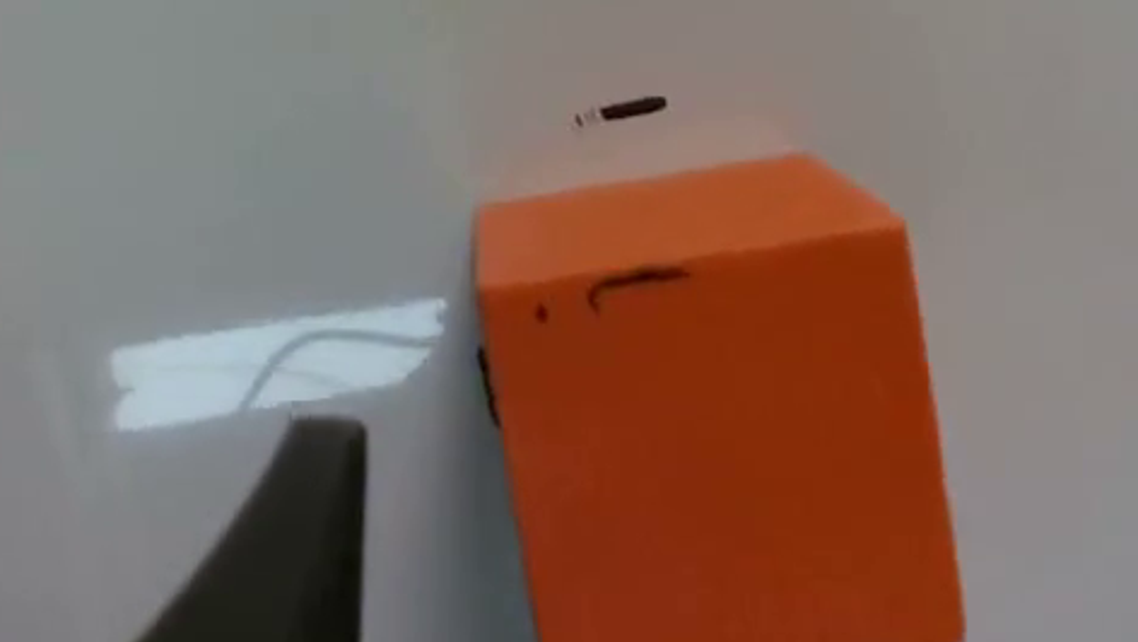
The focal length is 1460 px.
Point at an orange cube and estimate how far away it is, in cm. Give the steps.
Pixel: (707, 339)
Endpoints: (507, 457), (929, 392)
Size in pixels = sqrt((929 - 507)^2 + (457 - 392)^2) = 427 px
True size: about 4.7 cm
Distance = focal length * true size / size in pixels = 1460 * 4.7 / 427 = 16.1 cm
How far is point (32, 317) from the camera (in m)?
0.220
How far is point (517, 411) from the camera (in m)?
0.166
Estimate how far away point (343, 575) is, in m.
0.091
